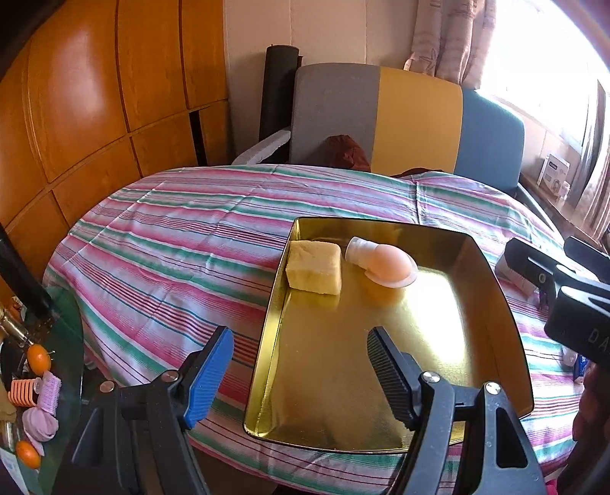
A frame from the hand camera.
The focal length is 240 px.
depth excess of pixel (243, 193) over pixel (345, 265) ... 167 mm.
camera range gap pixel (124, 173) over pixel (262, 340) ... 481 mm.
pixel (311, 303) camera distance ... 276 mm.
